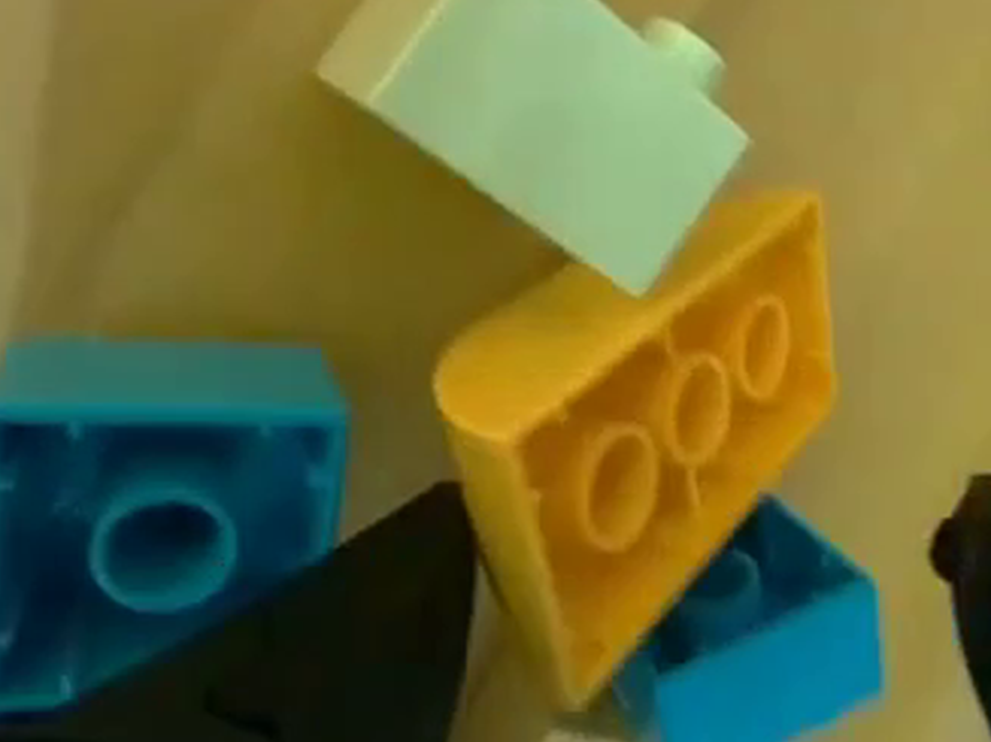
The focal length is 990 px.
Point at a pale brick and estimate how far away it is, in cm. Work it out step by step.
Pixel: (537, 95)
Opposite edges: (473, 189), (605, 4)
Size in pixels = sqrt((605 - 473)**2 + (189 - 4)**2) = 227 px
True size ~ 1.9 cm
Depth = focal length * true size / size in pixels = 990 * 1.9 / 227 = 8.3 cm
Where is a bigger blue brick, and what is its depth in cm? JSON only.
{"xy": [153, 519], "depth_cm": 9.5}
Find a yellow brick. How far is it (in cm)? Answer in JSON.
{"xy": [643, 446], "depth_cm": 9.7}
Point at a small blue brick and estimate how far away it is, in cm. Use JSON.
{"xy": [750, 640], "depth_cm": 11.4}
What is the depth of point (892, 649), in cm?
18.2
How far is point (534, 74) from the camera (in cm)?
8.1
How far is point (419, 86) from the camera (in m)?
0.079
